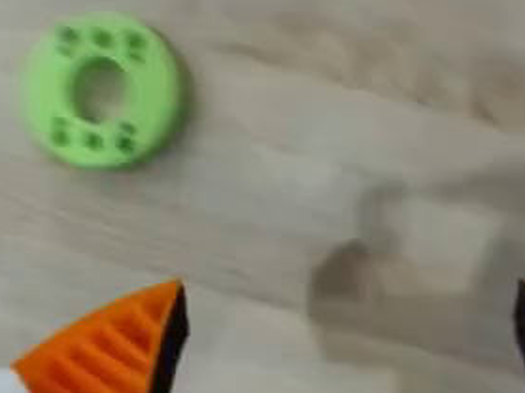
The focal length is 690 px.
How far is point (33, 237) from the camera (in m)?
0.420
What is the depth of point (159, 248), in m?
0.414
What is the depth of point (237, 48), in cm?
40.4
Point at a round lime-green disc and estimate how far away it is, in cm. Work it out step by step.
Position in the image: (108, 142)
Edge pixels: (25, 90), (182, 90)
Apparent span = 182 − 25 = 157 px
Real span ≈ 9.1 cm
Depth = focal length × real span / apparent span = 690 × 9.1 / 157 = 40.0 cm
